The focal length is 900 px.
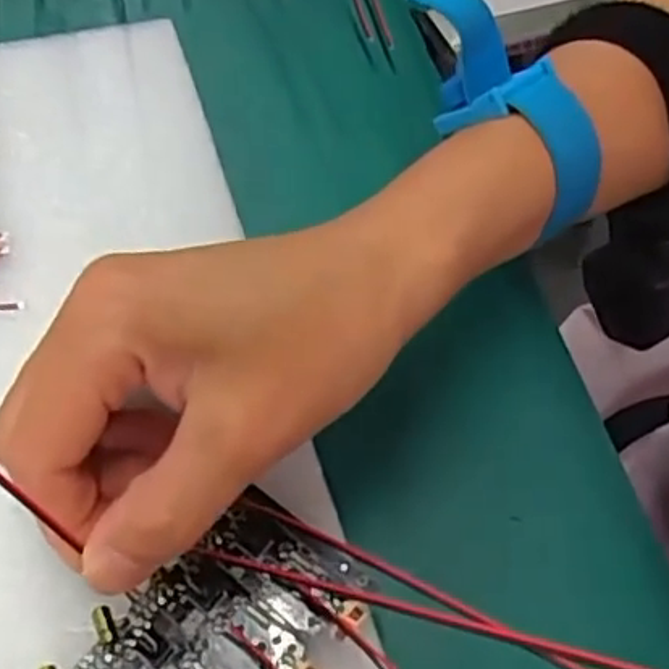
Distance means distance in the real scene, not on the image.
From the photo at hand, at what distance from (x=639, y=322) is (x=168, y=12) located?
0.222 m

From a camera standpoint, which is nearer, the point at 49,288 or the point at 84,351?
the point at 84,351

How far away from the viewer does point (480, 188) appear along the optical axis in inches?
8.68

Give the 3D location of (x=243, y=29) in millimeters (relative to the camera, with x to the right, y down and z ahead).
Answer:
(-36, -122, 350)

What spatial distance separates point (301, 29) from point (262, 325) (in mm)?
194

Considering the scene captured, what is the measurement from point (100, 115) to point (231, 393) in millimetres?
154

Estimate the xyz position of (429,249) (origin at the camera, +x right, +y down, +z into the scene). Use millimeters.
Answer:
(22, -20, 208)

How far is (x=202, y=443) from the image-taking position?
18.7 cm

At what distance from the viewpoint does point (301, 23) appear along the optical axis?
13.56 inches

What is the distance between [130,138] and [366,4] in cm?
11.0

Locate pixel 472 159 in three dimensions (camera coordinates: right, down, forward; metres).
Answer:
(0.036, -0.046, 0.231)

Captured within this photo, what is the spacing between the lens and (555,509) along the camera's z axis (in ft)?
0.801

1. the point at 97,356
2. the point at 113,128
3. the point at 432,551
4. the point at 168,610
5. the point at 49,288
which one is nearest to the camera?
the point at 97,356

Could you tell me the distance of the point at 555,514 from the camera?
243mm

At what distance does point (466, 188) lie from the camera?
0.220 meters

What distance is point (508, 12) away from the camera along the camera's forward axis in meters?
0.743

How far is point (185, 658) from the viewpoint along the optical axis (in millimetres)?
205

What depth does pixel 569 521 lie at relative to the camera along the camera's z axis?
0.795 feet

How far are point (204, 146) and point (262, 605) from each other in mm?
156

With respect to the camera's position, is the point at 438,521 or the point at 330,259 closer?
the point at 330,259

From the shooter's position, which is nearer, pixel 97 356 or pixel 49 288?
pixel 97 356

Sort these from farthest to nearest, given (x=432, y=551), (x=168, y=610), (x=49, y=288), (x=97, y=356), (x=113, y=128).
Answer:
(x=113, y=128) > (x=49, y=288) > (x=432, y=551) > (x=168, y=610) > (x=97, y=356)
